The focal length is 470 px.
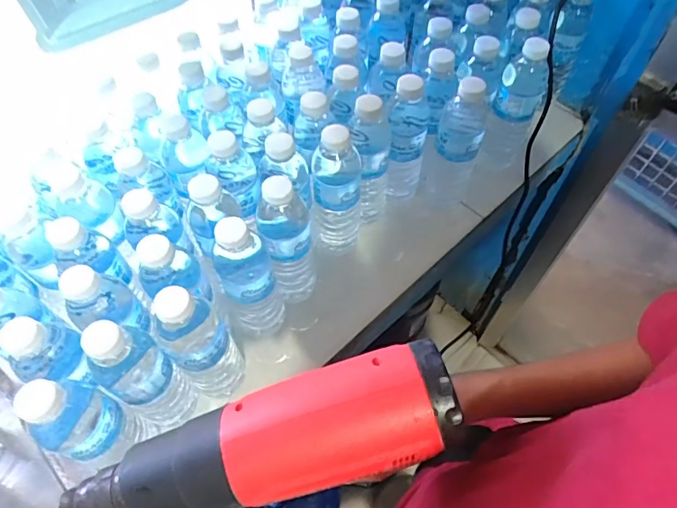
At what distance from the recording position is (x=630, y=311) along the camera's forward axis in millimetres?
1393

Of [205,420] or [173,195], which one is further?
[173,195]

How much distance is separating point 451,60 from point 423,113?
0.081 m

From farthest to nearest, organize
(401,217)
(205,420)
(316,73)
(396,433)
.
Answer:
(401,217) > (316,73) > (205,420) > (396,433)

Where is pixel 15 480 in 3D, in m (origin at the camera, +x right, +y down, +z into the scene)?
(-0.336, 0.237, 0.492)

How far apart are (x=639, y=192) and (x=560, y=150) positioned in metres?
1.040

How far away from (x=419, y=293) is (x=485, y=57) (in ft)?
1.073

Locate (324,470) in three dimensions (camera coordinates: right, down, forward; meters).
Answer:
(-0.009, 0.134, 0.291)

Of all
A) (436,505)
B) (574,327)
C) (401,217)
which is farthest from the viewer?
(574,327)

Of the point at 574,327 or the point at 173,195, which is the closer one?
the point at 173,195

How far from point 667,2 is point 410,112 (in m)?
0.347

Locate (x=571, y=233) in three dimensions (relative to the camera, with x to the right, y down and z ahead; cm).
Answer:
(45.5, -4.0, 92.3)

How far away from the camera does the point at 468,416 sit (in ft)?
1.251

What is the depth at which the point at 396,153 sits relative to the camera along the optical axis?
2.023 feet

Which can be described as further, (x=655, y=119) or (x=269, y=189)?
(x=655, y=119)

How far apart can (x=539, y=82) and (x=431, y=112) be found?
0.154m

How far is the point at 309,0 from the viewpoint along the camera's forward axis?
2.248 ft

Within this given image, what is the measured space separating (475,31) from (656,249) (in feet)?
4.275

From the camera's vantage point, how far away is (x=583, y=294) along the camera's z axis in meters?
1.435

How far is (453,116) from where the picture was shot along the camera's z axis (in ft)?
2.039

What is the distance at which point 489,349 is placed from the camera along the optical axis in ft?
4.599

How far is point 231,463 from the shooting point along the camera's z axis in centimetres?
29.2

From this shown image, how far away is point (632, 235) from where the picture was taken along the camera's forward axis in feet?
5.256
